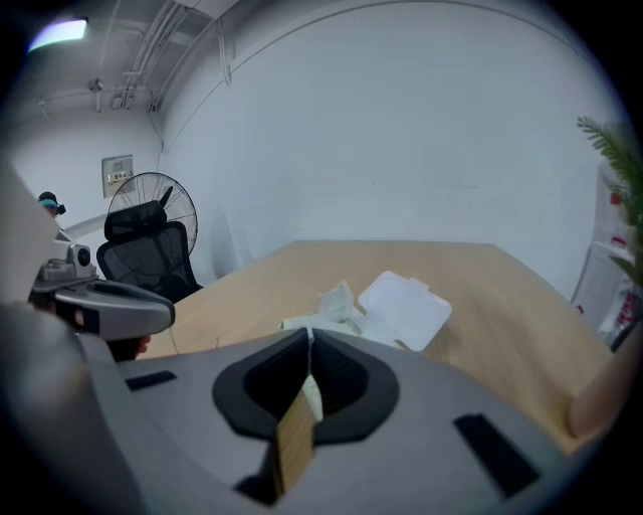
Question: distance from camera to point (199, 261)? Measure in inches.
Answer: About 66 in from the camera.

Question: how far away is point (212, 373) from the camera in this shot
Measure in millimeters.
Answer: About 46 mm.

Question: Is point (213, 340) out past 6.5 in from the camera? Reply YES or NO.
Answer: YES.

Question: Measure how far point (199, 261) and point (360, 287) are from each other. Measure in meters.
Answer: About 2.11 m.

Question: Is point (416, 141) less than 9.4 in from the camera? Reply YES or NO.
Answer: NO.

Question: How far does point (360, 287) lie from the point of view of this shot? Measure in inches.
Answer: I'd say 13 in.

